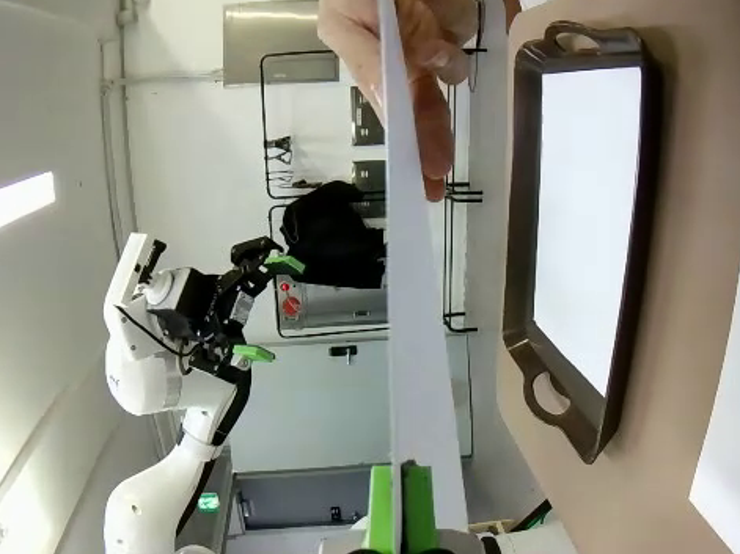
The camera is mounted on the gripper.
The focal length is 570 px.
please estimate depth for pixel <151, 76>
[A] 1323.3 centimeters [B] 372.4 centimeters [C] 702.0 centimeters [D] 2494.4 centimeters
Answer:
B
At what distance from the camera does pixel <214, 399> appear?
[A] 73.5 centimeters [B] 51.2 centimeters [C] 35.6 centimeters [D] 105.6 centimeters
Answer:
A
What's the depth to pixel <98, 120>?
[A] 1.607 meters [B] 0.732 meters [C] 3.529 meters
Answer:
C
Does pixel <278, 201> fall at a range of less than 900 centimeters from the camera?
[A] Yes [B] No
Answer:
A
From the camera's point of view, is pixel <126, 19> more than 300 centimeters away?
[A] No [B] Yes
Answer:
B
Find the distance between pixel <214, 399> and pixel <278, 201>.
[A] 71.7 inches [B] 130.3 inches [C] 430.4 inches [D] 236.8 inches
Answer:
B
